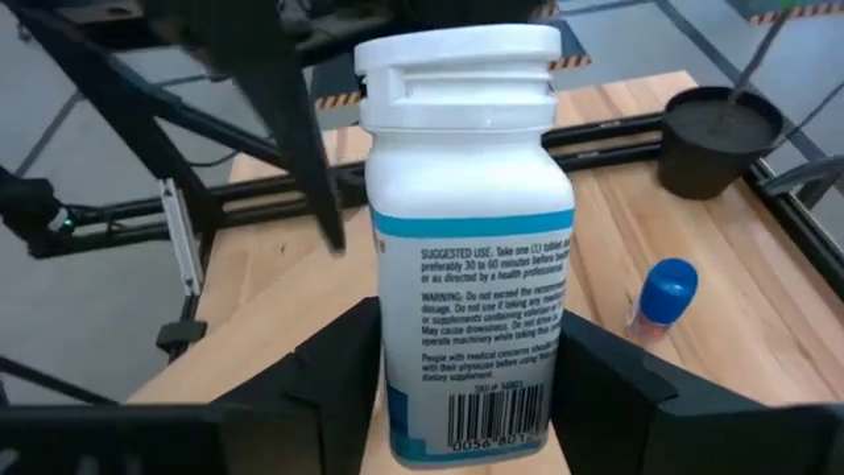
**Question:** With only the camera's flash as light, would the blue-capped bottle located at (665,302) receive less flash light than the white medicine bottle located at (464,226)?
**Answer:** Yes.

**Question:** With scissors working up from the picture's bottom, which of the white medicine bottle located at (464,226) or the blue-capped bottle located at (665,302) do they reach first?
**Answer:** The blue-capped bottle.

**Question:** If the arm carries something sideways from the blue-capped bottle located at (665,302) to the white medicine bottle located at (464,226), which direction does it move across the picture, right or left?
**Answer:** Left.

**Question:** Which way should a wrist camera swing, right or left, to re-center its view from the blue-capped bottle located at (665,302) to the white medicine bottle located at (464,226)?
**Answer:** Left.

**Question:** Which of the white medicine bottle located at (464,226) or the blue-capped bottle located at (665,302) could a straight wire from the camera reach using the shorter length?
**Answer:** The white medicine bottle.

